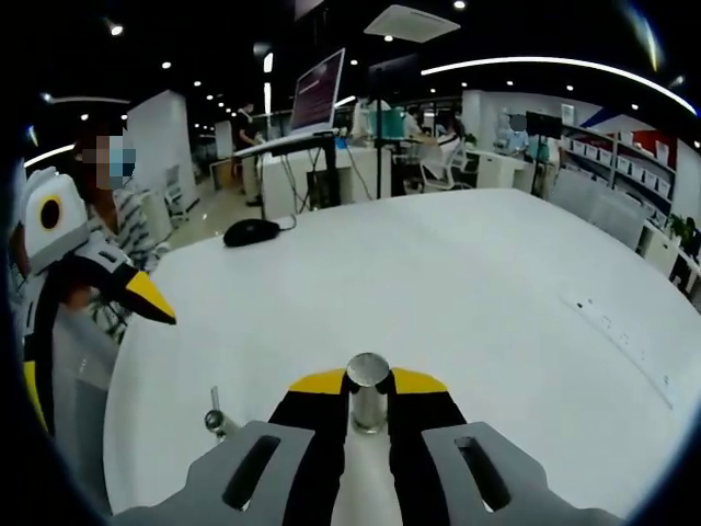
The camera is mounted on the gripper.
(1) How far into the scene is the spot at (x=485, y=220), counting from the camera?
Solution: approx. 446 millimeters
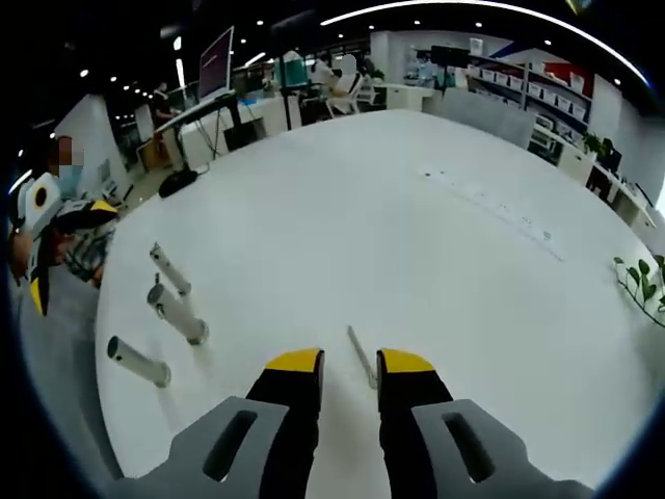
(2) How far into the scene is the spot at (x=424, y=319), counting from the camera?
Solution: approx. 164 millimeters
